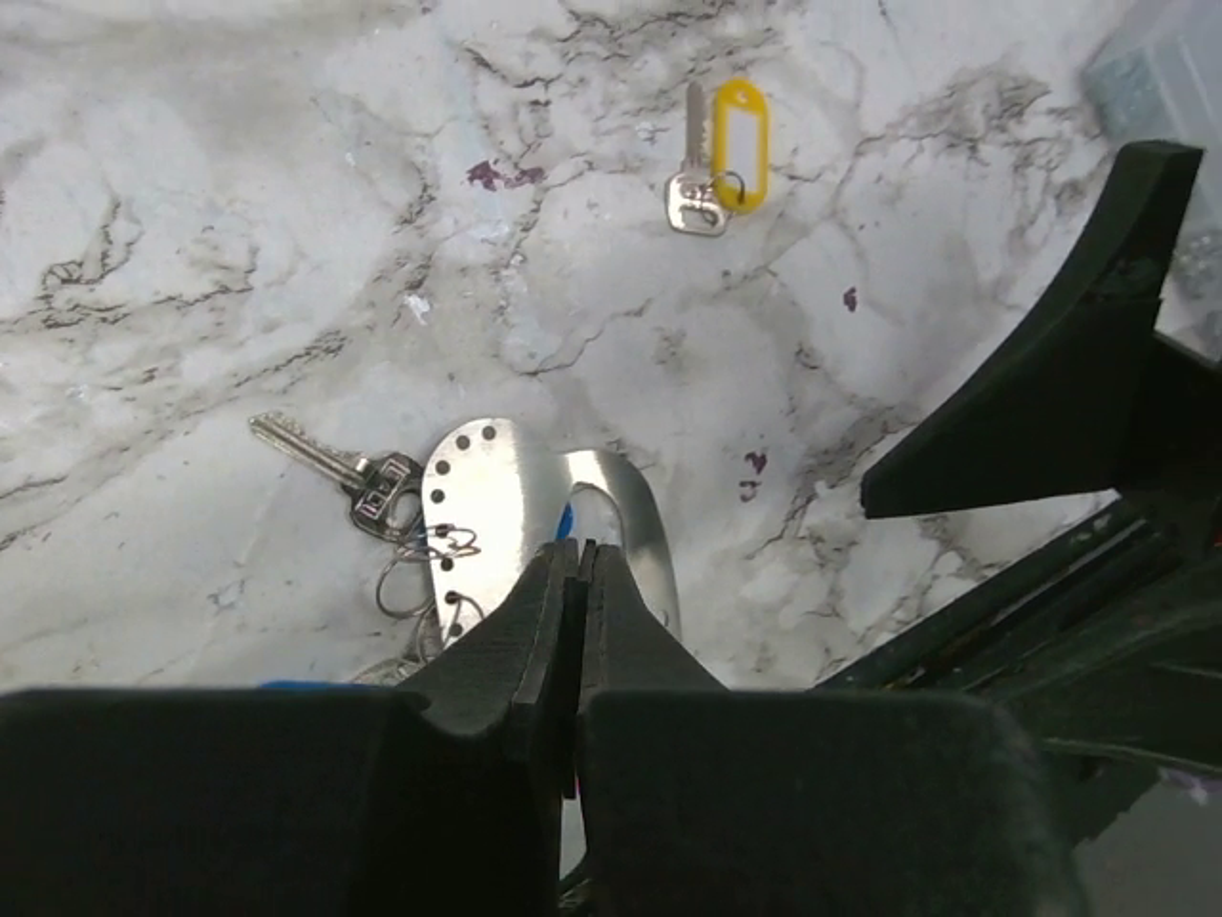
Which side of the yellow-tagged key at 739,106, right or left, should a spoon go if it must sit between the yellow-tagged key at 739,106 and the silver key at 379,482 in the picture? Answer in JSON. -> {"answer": "left"}
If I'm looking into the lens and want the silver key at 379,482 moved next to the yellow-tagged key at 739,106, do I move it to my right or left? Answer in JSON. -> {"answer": "left"}
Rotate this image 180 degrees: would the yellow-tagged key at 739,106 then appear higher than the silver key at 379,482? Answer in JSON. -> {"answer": "no"}
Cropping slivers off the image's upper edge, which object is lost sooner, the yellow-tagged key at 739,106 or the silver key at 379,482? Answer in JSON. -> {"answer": "the yellow-tagged key"}
